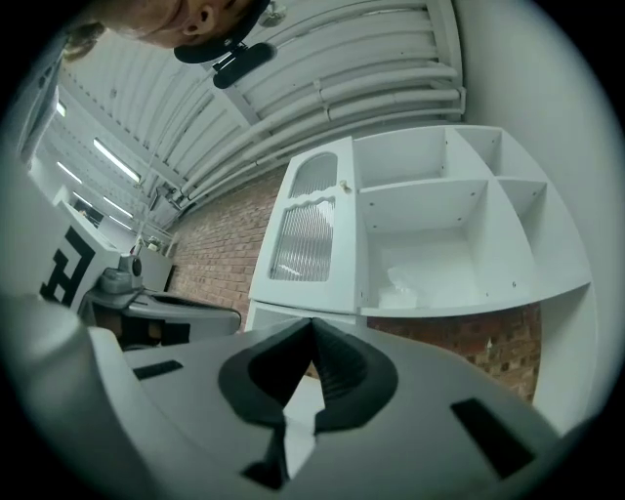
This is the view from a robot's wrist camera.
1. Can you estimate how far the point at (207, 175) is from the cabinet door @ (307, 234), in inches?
81.3
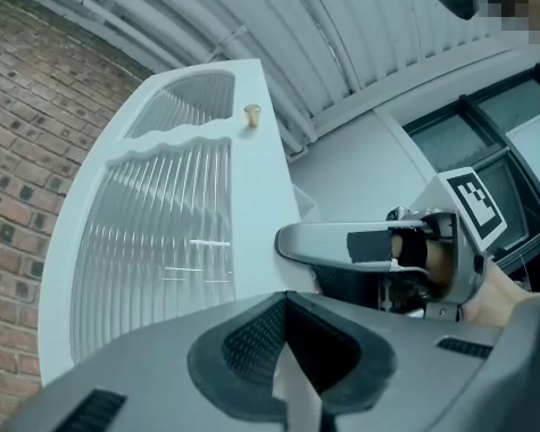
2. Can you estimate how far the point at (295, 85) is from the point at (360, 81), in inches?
25.6
